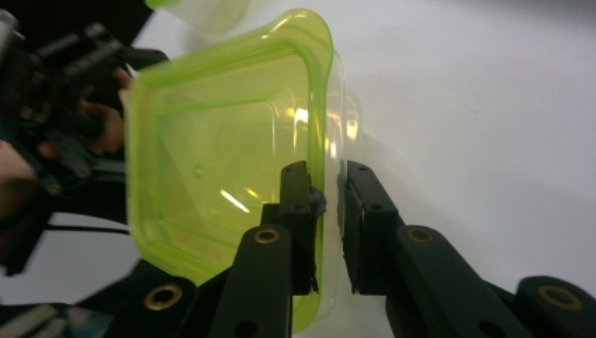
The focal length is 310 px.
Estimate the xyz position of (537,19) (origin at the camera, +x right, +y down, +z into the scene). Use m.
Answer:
(0.107, -0.067, 0.136)

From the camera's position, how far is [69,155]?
0.224 meters

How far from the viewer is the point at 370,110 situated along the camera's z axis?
6.85 inches

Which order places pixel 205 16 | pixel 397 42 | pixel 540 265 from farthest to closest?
1. pixel 205 16
2. pixel 397 42
3. pixel 540 265

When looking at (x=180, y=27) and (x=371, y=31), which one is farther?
(x=180, y=27)

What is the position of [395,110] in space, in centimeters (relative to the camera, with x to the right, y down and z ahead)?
(5.3, -3.1, 16.4)

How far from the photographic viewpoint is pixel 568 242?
0.107 metres

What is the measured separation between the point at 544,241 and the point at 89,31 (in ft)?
1.074

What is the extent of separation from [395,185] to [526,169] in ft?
0.174

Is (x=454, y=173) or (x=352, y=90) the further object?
(x=352, y=90)

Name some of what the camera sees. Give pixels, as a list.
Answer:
- container [217, 162]

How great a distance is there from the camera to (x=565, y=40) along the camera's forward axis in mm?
127

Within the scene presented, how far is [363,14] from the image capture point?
7.93 inches

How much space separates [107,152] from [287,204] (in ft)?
0.879

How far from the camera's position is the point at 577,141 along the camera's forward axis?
114 millimetres

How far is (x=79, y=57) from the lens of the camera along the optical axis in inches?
9.69

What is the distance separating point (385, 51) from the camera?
181mm

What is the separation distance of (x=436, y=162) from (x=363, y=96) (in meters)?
0.061
